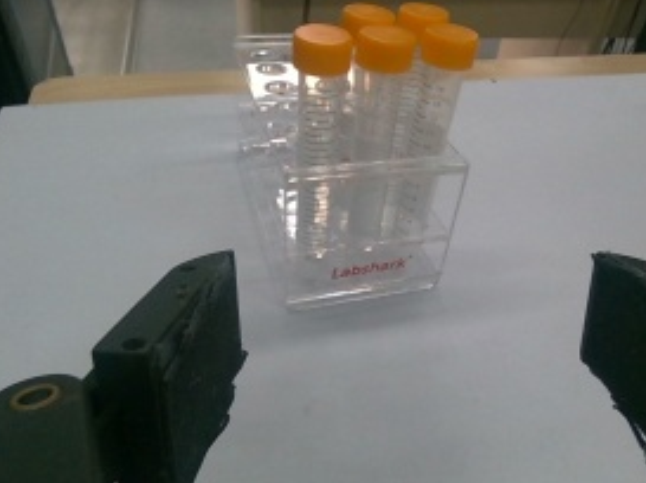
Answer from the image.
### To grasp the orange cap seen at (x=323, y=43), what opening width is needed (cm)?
1.9 cm

